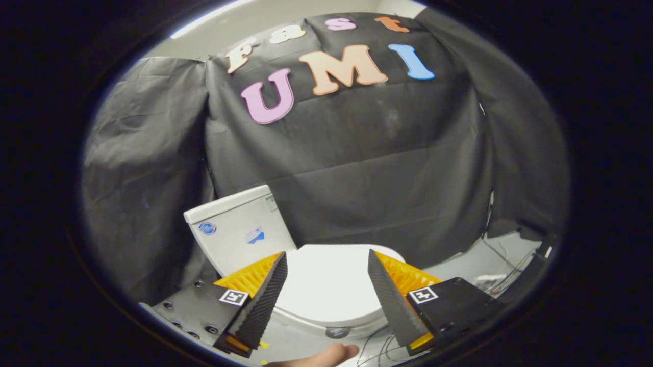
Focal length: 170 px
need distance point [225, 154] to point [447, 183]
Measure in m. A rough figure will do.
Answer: Approximately 1.20 m.
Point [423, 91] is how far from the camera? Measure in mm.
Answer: Approximately 569 mm.
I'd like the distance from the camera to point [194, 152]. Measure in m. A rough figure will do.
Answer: Approximately 0.70 m.
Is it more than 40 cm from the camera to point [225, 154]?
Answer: Yes.
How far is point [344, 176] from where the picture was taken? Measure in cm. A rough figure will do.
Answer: Approximately 75 cm.
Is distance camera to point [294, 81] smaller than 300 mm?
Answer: No.
